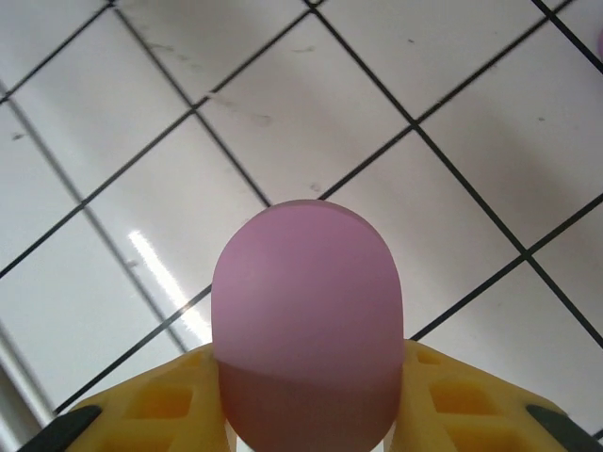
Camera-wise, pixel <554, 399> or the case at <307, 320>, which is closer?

the case at <307, 320>

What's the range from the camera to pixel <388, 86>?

around 8.9 inches

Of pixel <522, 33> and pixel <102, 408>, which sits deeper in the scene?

pixel <522, 33>

